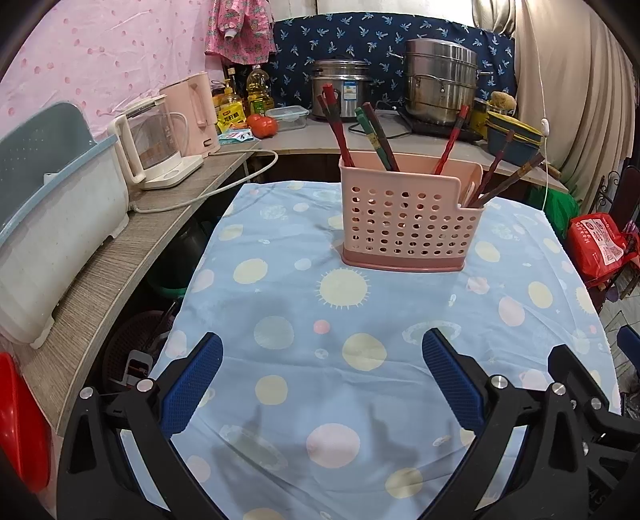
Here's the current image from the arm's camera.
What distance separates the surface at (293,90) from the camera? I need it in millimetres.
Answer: 1025 mm
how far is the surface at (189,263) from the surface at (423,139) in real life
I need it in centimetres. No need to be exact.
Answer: 80 cm
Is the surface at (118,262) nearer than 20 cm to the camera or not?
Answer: no
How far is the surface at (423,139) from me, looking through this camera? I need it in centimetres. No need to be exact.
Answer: 69 cm
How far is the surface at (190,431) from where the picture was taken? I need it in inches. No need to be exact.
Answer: 7 in
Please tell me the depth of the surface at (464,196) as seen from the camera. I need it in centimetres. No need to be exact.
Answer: 30 cm
